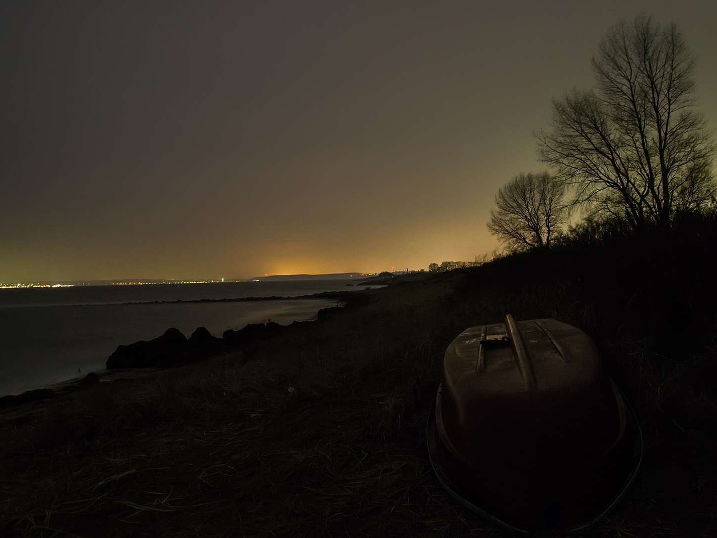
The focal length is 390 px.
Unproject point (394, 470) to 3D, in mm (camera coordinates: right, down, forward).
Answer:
(311, 1739, 3321)

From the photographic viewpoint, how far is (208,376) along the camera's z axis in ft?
24.0

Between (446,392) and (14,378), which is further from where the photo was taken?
(14,378)

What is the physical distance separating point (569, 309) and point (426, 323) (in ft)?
16.4

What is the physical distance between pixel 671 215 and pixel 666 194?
10243mm

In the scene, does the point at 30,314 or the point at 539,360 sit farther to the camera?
the point at 30,314

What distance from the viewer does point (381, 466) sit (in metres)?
3.43

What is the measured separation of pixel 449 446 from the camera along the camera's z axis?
8.65ft

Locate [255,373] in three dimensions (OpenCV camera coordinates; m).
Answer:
(-1.92, 1.95, 7.19)

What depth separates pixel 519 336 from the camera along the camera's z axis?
317cm

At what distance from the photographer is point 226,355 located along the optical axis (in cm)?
1358

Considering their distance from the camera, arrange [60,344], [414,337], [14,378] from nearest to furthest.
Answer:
[414,337] < [14,378] < [60,344]

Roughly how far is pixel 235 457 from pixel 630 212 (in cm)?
1705

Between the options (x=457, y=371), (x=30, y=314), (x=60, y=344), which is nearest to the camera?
(x=457, y=371)

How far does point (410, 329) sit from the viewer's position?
33.8ft

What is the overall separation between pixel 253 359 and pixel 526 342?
886 cm

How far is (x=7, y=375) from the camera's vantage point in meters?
14.1

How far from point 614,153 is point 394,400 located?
1740 cm

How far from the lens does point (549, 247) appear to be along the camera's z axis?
11802mm

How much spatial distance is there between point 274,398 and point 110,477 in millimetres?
2486

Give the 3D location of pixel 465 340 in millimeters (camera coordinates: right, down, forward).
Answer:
(1026, 690, 3685)

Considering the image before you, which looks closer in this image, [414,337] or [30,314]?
[414,337]

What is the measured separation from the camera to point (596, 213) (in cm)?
1600
